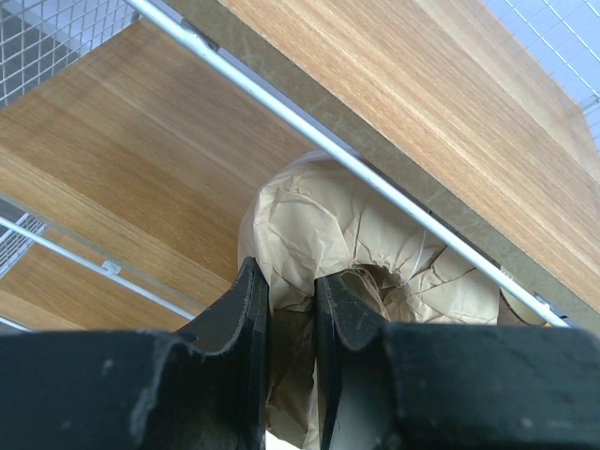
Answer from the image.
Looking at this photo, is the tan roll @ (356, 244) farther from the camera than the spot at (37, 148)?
No
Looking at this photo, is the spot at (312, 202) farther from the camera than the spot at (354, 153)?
Yes
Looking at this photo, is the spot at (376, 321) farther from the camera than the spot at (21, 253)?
No
